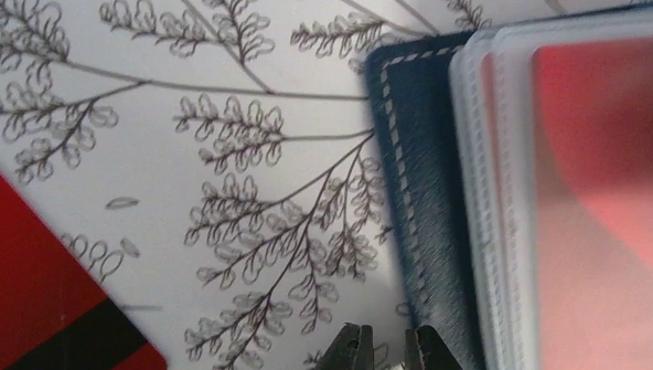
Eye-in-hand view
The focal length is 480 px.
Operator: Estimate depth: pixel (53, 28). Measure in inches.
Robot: Somewhere near 3.2 inches.
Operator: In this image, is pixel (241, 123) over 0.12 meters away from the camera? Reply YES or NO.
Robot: NO.
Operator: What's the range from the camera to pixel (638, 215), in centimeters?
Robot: Roughly 8.8 centimeters.
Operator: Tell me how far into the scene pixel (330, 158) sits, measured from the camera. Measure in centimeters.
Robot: It's roughly 9.2 centimeters from the lens.
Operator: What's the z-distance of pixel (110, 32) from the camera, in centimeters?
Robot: 8.3 centimeters from the camera.
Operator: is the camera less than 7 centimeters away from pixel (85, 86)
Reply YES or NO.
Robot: NO.
